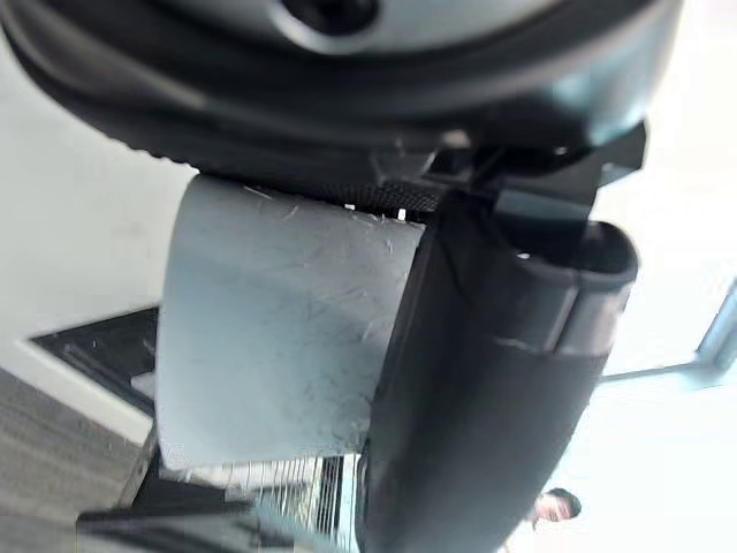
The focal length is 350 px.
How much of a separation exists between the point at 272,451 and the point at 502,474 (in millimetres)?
58

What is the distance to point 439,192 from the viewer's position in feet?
0.222

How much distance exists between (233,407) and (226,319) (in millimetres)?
22

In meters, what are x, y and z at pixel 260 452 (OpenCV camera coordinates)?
(-0.032, 0.042, 0.090)

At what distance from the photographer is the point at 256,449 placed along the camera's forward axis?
0.090m

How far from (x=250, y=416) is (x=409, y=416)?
44 millimetres

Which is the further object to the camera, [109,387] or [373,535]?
[109,387]

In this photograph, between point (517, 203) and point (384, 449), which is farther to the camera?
point (384, 449)

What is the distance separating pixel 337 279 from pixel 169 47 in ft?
0.182

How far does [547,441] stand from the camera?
5.8cm

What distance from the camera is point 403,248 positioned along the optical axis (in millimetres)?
95

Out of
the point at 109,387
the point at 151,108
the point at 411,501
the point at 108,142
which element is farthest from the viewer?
the point at 109,387

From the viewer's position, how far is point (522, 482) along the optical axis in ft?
0.203

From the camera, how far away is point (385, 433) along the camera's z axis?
0.247 feet

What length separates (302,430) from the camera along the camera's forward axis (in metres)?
0.090

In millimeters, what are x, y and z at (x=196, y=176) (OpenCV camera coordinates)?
(-46, -28, 86)

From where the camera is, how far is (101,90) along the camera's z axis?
0.045m

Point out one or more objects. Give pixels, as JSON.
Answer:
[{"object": "cup", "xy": [278, 324]}]
